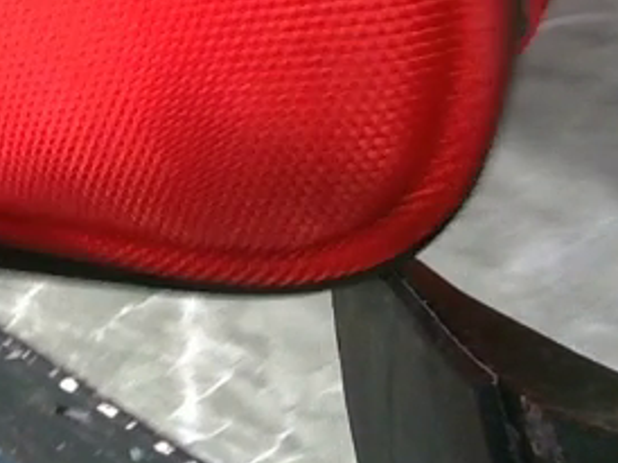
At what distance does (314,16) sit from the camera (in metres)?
0.109

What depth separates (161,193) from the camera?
125mm

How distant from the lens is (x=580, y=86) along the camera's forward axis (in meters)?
0.189

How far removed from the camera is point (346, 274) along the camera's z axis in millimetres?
124

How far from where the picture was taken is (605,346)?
0.215 meters

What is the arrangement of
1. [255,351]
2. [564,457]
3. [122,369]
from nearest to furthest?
[564,457], [255,351], [122,369]

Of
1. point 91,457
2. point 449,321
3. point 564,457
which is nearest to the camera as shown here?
point 564,457

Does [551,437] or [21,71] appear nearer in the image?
[551,437]

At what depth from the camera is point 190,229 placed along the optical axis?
0.416 feet

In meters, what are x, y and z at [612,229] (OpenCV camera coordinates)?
(0.064, -0.001, 0.201)

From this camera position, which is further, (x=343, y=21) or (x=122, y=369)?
(x=122, y=369)

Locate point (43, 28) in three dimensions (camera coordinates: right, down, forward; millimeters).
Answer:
(-38, -29, 121)

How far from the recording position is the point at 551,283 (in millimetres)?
212

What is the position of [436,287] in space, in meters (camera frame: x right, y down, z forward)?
(0.015, 0.007, 0.112)

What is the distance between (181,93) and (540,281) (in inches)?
4.76

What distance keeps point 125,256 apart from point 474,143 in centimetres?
5.3

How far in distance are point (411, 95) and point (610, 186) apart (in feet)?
0.327

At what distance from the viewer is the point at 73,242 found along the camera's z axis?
0.444 feet

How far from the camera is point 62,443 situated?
0.315 m

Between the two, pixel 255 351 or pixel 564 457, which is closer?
pixel 564 457

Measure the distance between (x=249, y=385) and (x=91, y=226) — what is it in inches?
5.59

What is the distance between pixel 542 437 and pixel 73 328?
0.239 meters

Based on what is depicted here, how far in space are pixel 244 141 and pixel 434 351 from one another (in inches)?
1.60
